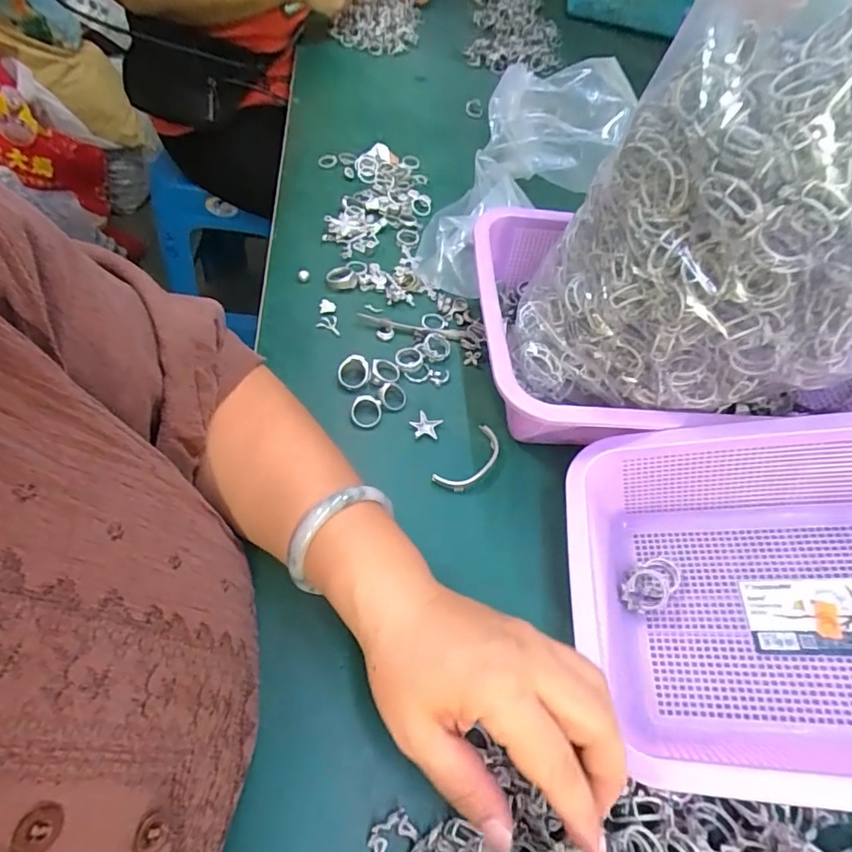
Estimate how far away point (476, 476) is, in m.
0.383
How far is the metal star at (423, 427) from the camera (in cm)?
40.5
